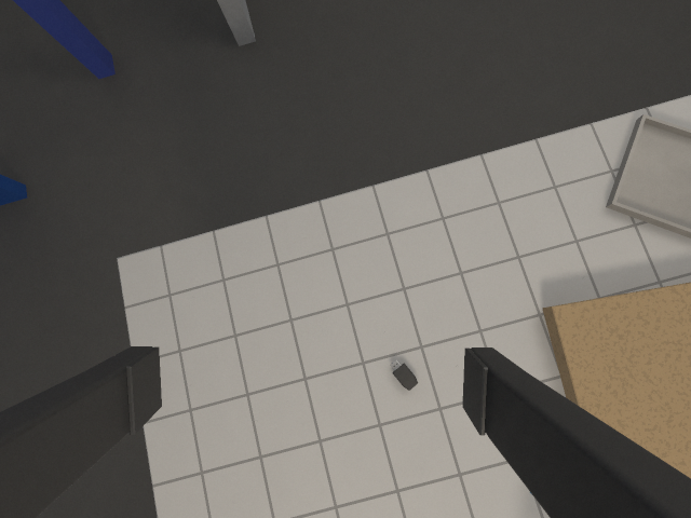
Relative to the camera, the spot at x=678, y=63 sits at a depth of 1057 millimeters.
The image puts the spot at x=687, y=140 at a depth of 388 millimeters.
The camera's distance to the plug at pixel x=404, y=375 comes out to 364 millimeters.
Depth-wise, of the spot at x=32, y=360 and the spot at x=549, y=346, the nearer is the spot at x=549, y=346.
